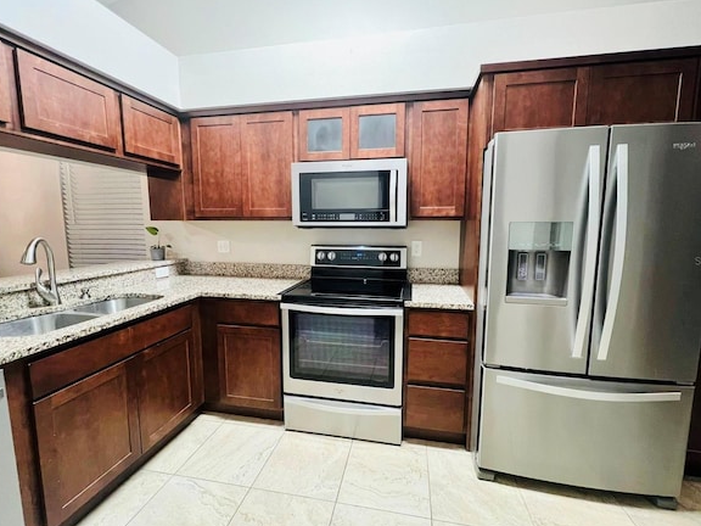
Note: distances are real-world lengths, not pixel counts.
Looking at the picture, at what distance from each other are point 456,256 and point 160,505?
2.28m

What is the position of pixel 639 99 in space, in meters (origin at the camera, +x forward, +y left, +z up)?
(1.58, -1.41, 0.80)

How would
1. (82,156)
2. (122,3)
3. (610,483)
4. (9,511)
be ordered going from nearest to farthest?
(9,511)
(610,483)
(82,156)
(122,3)

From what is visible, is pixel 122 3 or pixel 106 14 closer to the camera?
pixel 106 14

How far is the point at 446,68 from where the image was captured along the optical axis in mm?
2103

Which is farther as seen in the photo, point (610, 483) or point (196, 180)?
point (196, 180)

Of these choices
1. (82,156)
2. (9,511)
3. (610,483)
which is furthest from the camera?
(82,156)

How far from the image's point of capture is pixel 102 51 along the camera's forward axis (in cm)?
180

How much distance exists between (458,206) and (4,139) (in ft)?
8.06

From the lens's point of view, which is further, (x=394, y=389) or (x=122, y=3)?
(x=122, y=3)

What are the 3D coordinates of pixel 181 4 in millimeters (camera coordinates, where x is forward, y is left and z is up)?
(2327, 1207, 1854)

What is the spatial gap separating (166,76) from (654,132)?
2.82 meters

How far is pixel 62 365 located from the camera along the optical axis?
1.34 meters

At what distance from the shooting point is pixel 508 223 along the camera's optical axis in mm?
1544

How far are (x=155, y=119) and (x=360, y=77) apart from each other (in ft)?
4.72

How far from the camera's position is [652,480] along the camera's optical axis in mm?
1555

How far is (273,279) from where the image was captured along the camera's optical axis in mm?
2711

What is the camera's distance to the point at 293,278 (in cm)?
272

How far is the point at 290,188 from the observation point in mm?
2344

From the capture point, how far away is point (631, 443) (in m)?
1.55

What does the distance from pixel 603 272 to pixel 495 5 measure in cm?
175

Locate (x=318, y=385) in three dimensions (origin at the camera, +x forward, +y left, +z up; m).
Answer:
(2.09, 0.21, -0.78)

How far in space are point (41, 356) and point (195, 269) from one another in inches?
64.7
